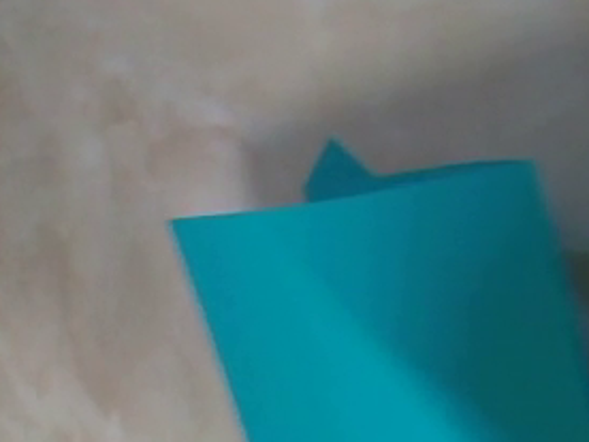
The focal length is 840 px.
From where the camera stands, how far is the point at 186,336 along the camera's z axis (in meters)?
0.204

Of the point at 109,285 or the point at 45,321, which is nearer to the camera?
the point at 109,285

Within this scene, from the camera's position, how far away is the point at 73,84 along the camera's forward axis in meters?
0.232

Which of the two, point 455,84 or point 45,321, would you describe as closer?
point 455,84

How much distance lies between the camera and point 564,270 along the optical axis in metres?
0.132

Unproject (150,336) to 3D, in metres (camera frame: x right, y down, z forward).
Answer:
(-0.037, 0.030, 0.214)

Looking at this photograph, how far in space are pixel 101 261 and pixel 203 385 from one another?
0.051m

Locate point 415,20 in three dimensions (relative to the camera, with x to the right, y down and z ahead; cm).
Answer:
(2.1, -3.5, 14.9)

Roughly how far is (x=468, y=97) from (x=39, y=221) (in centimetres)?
15.4

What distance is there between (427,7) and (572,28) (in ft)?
0.090

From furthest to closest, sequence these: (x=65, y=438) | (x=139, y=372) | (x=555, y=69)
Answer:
1. (x=65, y=438)
2. (x=139, y=372)
3. (x=555, y=69)

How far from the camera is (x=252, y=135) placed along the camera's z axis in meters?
0.181

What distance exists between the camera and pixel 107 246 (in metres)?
0.226

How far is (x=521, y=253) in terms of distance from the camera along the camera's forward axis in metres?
0.105

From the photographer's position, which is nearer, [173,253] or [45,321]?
[173,253]

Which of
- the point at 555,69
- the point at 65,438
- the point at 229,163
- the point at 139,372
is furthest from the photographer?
the point at 65,438

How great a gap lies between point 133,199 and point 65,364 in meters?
0.065

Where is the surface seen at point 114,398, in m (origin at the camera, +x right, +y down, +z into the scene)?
(-0.050, 0.049, 0.229)

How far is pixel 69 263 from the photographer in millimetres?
241

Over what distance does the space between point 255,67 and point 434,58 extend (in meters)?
0.046

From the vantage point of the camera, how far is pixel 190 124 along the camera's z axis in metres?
0.196

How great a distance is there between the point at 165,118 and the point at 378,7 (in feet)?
0.224

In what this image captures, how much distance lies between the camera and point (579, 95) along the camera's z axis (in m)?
0.129
